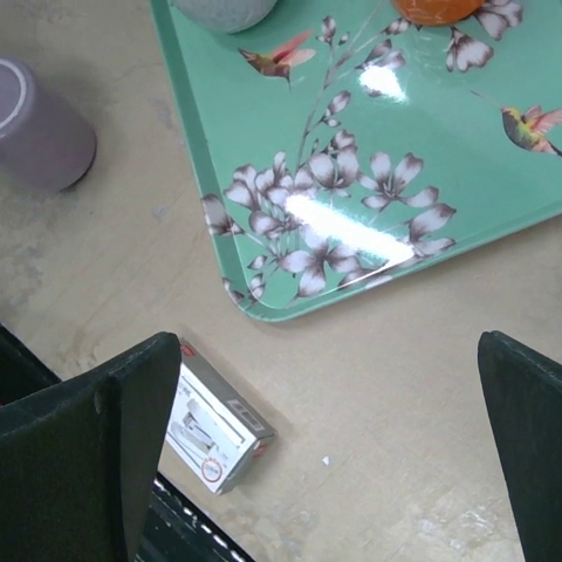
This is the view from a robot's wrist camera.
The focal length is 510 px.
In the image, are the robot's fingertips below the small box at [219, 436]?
No.
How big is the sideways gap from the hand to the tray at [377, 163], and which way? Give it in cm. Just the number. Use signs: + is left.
-3.4
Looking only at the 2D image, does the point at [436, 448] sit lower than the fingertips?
Yes.
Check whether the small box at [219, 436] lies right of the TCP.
No.
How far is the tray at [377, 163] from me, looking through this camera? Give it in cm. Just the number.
37.6
